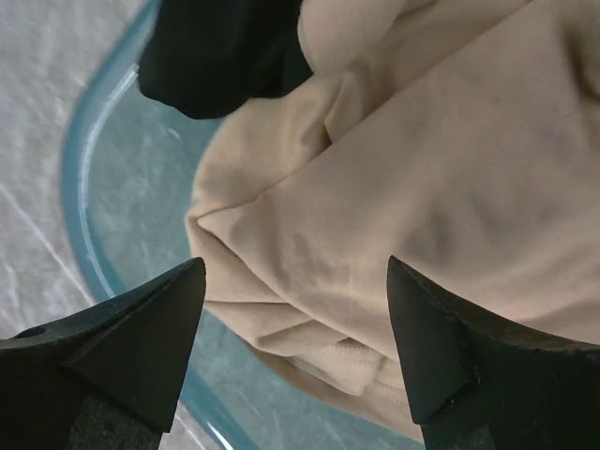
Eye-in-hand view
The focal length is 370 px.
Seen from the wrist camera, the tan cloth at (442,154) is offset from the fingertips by 6.0 cm right.
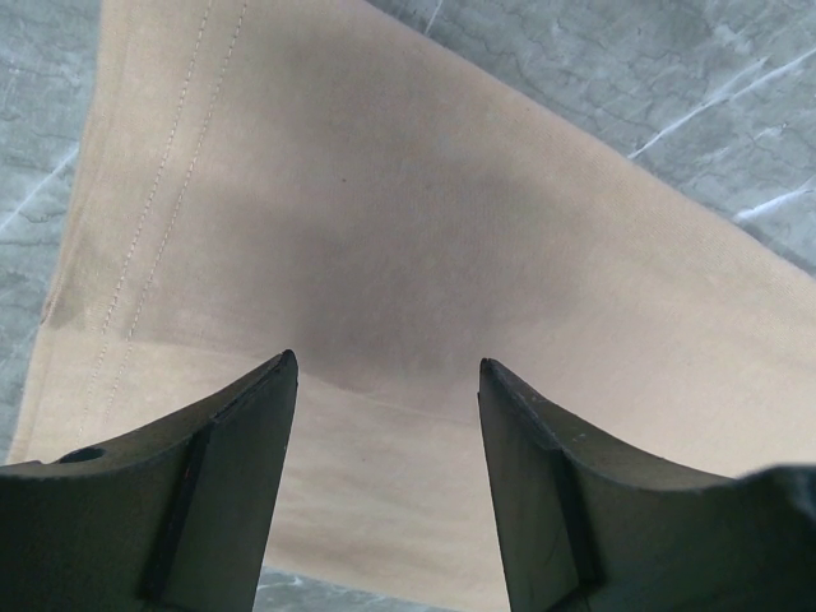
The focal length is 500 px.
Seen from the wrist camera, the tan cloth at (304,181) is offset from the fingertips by 2.4 cm left.
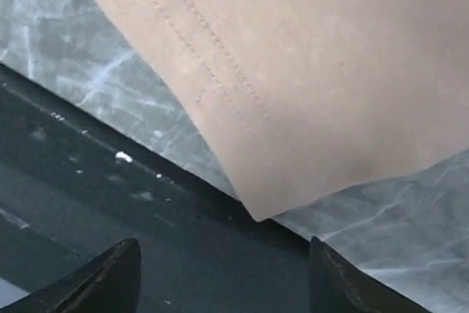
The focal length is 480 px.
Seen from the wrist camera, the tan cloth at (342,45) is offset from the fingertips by 3.1 cm right.
